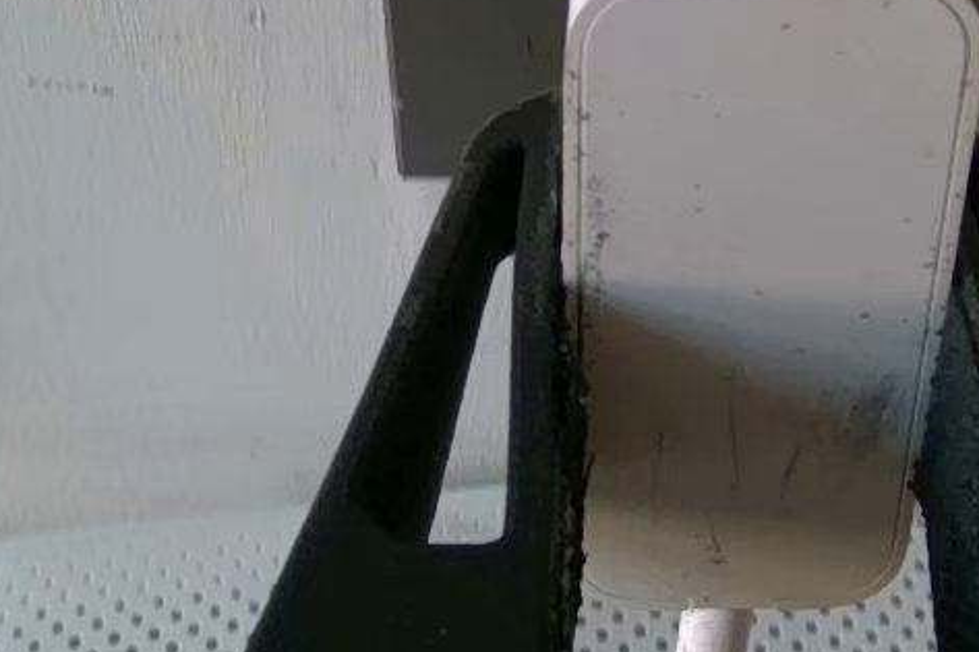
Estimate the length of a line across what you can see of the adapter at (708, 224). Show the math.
True size: about 2.9 cm
Edge pixels: (564, 215), (956, 240)
Apparent size = sqrt((956 - 564)^2 + (240 - 215)^2) = 393 px
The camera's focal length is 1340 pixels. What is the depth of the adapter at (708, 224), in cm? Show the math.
Distance = focal length * true size / apparent size = 1340 * 2.9 / 393 = 9.9 cm
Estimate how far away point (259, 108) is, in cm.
21.0
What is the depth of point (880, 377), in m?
0.106
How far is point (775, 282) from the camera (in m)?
0.102
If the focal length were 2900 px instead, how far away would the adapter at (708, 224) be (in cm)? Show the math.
Distance = focal length * true size / apparent size = 2900 * 2.9 / 393 = 21.4 cm
